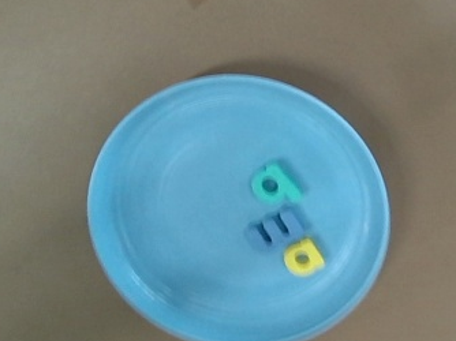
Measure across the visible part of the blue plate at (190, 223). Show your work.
Physical span ~ 19.6 cm
Opposite edges: (89, 212), (388, 212)
Apparent span = 388 - 89 = 299 px
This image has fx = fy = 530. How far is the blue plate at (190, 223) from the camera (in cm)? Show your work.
Distance = focal length * physical span / apparent span = 530 * 19.6 / 299 = 34.7 cm
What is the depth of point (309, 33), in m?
0.328
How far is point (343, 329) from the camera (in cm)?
40.5
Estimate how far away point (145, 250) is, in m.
0.373
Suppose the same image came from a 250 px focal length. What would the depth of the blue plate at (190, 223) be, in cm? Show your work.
Distance = focal length * physical span / apparent span = 250 * 19.6 / 299 = 16.4 cm
